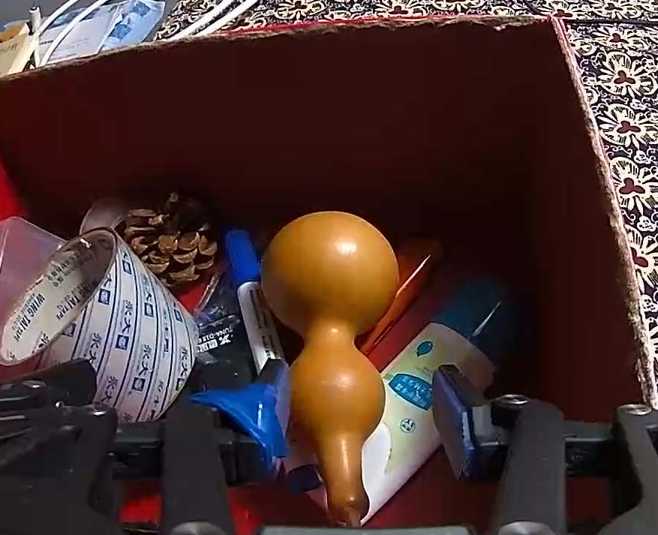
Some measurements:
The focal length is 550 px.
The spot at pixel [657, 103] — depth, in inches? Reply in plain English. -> The depth of the spot at pixel [657, 103] is 12 in.
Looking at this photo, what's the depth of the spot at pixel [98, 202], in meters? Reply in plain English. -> The camera is separated from the spot at pixel [98, 202] by 0.29 m.
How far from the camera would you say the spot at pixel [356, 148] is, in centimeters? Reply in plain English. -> From the lens, the spot at pixel [356, 148] is about 25 cm away.
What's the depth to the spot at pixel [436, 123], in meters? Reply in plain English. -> The distance between the lens and the spot at pixel [436, 123] is 0.23 m.
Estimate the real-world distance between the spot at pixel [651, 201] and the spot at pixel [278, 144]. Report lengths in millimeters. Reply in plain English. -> The vector from the spot at pixel [651, 201] to the spot at pixel [278, 144] has a length of 209 mm.
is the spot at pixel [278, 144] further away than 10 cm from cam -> Yes
